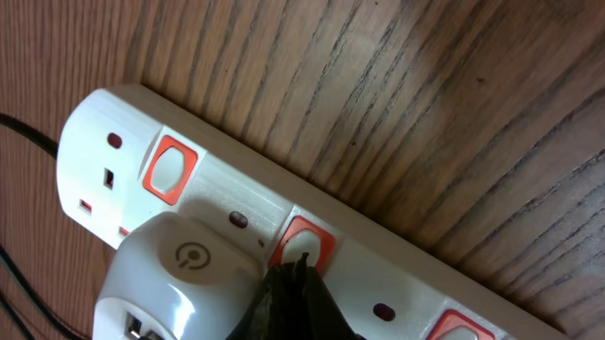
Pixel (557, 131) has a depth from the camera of 8.3 centimeters.
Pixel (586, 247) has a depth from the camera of 9.0 centimeters.
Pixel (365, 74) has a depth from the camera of 9.5 centimeters.
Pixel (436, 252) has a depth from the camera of 10.7 centimeters.
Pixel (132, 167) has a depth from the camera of 11.0 centimeters.
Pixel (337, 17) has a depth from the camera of 9.2 centimeters.
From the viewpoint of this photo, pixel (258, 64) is 10.6 centimeters away.
